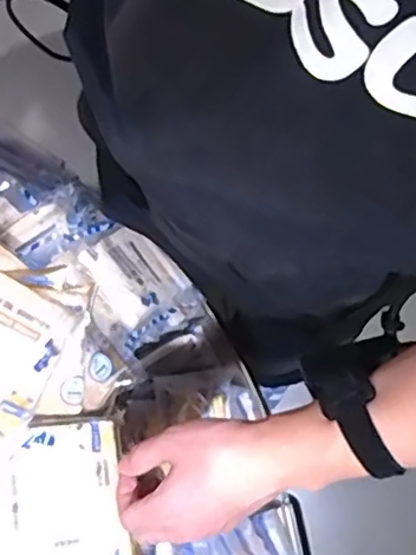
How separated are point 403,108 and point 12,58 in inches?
61.32

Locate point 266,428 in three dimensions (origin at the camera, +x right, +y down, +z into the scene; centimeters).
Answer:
(3.9, 10.1, 44.9)

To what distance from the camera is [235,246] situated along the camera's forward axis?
0.471 m

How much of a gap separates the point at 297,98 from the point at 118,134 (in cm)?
18.2

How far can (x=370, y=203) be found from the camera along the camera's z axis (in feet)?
1.150

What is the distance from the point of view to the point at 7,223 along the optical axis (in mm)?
745

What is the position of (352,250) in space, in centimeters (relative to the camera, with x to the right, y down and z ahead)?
(9.0, -1.6, 42.4)

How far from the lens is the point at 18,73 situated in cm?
165.2

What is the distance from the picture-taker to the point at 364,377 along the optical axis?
0.429 meters

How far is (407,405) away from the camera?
0.389 meters

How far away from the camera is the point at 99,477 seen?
1.655 feet

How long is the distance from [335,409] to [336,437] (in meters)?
0.018

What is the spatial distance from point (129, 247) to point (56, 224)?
92mm

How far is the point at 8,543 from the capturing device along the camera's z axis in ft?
1.579

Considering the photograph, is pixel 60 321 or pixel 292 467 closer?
pixel 292 467

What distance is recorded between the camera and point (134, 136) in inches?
16.86

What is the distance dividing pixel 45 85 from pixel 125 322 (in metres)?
1.138

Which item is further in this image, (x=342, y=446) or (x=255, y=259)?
(x=255, y=259)

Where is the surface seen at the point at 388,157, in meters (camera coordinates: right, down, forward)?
(0.079, -0.053, 0.301)

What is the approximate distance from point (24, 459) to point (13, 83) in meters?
1.352
